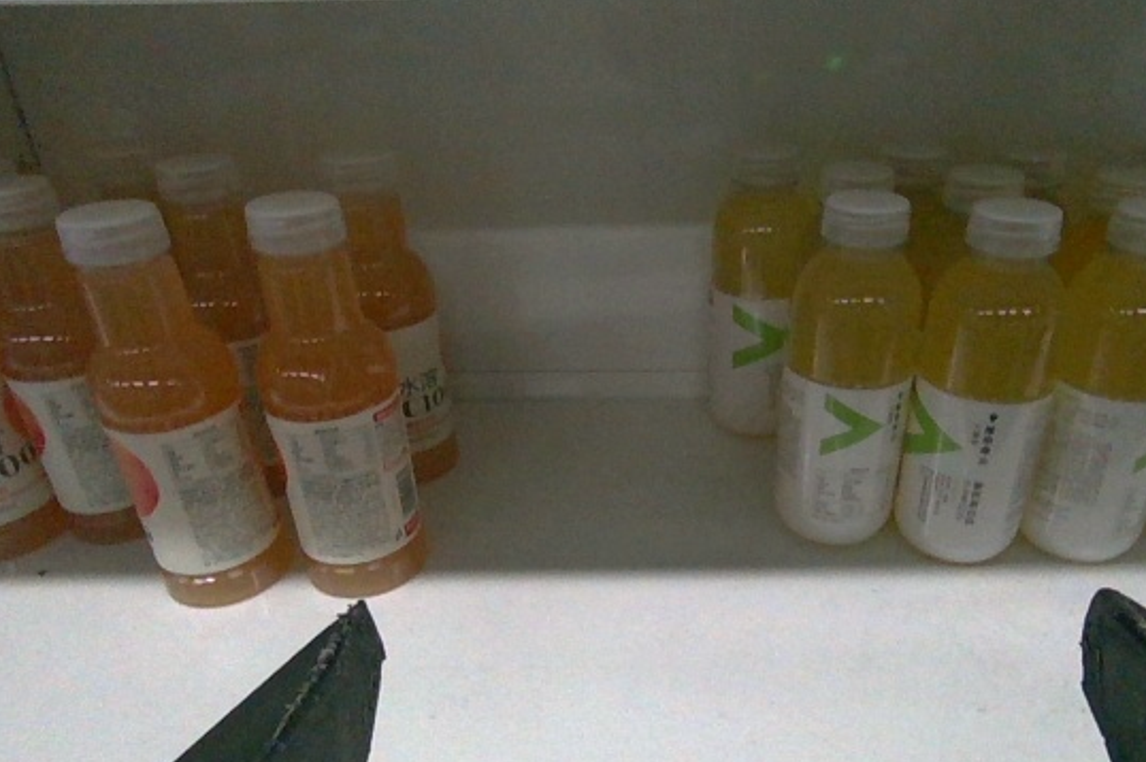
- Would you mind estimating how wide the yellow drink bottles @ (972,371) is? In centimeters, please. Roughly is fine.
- 6 centimeters.
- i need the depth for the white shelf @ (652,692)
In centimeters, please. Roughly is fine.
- 38 centimeters.
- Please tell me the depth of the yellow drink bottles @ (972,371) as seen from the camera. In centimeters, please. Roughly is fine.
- 40 centimeters.
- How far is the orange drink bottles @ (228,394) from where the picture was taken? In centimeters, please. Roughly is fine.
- 40 centimeters.
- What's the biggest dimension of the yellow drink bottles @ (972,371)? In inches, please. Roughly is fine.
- 7 inches.
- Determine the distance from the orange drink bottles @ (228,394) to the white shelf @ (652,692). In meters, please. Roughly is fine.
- 0.24 meters.
